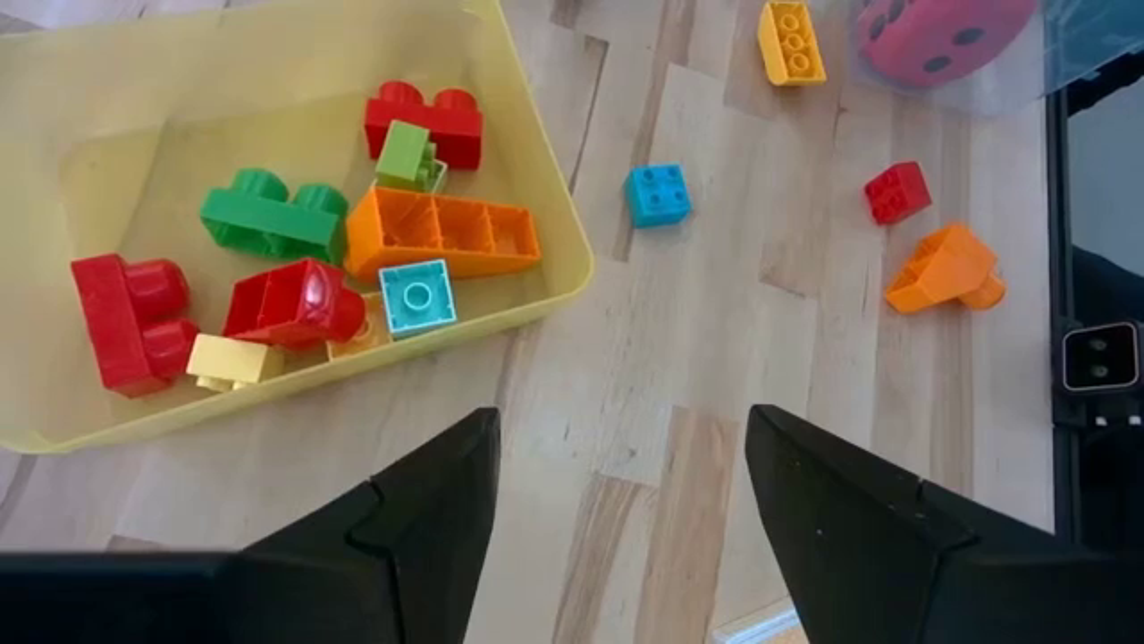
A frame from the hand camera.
In the wrist camera image, does the small blue block at (x=415, y=283) need to be moved right or left to be at the red block at (x=133, y=294)?
A: right B: left
=> B
The yellow bin at (x=152, y=104): which way does the small blue block at (x=415, y=283) have to move to get there, right or left?
A: right B: left
=> B
Which way does the small blue block at (x=415, y=283) have to go in the picture to reach the yellow bin at (x=152, y=104)? Up or down?
A: up B: down
=> A
Would a 6 cm gap between the fingers be too small for the small blue block at (x=415, y=283)?
A: No B: Yes
=> A
So if the green block at (x=263, y=226) were to go to where the yellow bin at (x=152, y=104) is, what's that move in the camera's left/right, up/down and forward/back?
A: left 8 cm; up 7 cm; forward 3 cm B: left 8 cm; down 7 cm; forward 3 cm C: right 8 cm; down 7 cm; forward 3 cm D: right 8 cm; up 7 cm; forward 3 cm
=> A
Is the green block at (x=263, y=226) over 9 cm wide?
A: Yes B: No
=> B
Direction in the image for moving the red block at (x=133, y=294) to the yellow bin at (x=152, y=104)? Select up or down.
A: down B: up
=> B
